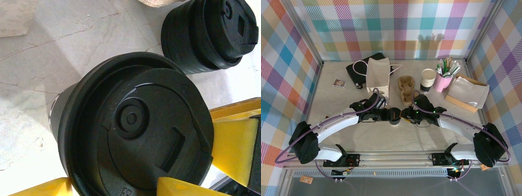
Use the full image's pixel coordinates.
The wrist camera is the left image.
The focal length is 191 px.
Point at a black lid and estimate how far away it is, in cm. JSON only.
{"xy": [144, 134], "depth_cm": 8.5}
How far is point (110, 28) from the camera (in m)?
0.205
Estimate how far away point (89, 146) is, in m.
0.079
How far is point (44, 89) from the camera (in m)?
0.178
